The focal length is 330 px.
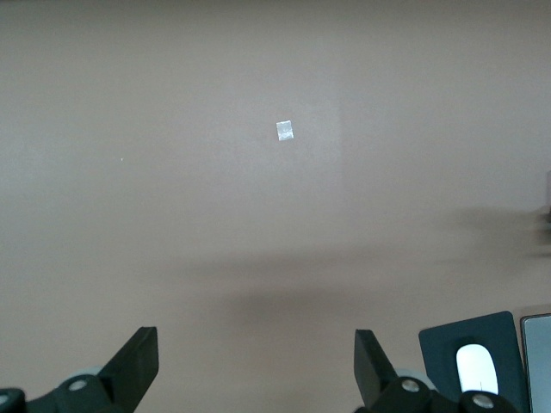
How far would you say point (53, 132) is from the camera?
1.840 feet

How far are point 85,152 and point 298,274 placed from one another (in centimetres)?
41.6

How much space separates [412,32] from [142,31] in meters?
0.439

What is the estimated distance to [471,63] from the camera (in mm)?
532

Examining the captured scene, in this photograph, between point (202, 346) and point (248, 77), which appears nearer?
point (248, 77)

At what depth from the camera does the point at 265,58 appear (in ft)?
1.775

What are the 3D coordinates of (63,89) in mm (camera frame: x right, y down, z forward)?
(-361, -202, 555)

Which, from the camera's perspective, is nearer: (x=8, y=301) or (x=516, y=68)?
(x=516, y=68)

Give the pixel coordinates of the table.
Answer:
(256,366)

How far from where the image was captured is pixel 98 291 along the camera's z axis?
57.8 centimetres

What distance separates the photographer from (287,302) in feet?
1.870

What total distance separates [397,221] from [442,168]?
115mm

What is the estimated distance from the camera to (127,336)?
0.583 meters

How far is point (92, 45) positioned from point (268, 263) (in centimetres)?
46.6

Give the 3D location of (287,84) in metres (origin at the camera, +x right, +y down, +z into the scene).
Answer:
(0.015, -0.205, 0.543)

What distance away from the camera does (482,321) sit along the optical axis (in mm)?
560

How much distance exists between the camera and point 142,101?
0.553 metres
